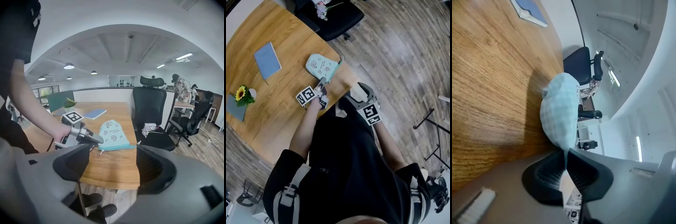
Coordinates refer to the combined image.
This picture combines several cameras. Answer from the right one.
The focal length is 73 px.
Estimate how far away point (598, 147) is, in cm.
370.3
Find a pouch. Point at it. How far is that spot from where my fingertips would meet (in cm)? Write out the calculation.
Where the fingertips would meet: at (571, 144), depth ≈ 11.0 cm
Pouch: at (559, 112), depth ≈ 10.8 cm
Forward = object depth − fingertip depth = 10.8 − 11.0 = -0.2 cm
Right of the fingertips ≈ -1.8 cm
Down from the fingertips ≈ -5.2 cm
Straight-line distance = √(forward² + right² + down²) = √((-0.2)² + (-1.8)² + (-5.2)²) = 5.5 cm
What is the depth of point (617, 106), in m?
2.750
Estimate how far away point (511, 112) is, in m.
0.070
